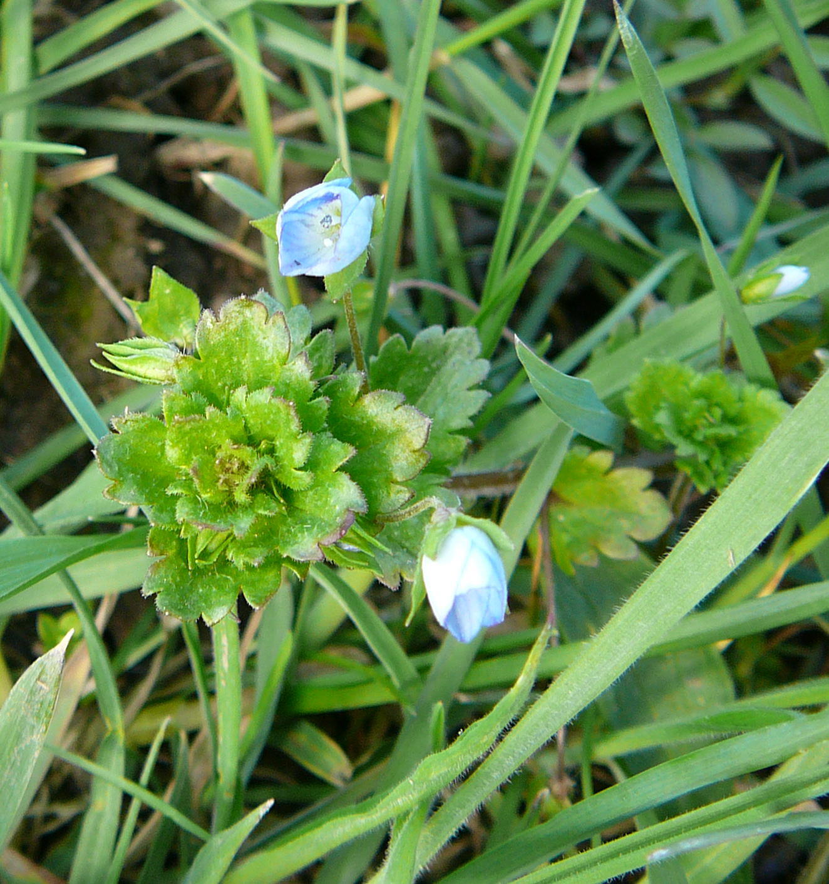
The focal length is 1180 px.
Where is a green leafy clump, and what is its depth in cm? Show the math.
Location: (285, 450)
Edges: (107, 493), (481, 402)
Apparent size = sqrt((481 - 107)^2 + (493 - 402)^2) = 385 px
Physical size ≈ 3.0 cm
Depth = focal length * physical size / apparent size = 1180 * 3.0 / 385 = 9.2 cm
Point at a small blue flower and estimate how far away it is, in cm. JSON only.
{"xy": [466, 583], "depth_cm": 8.3}
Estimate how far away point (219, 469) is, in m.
0.090
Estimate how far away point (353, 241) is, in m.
0.088
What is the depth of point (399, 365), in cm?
10.5
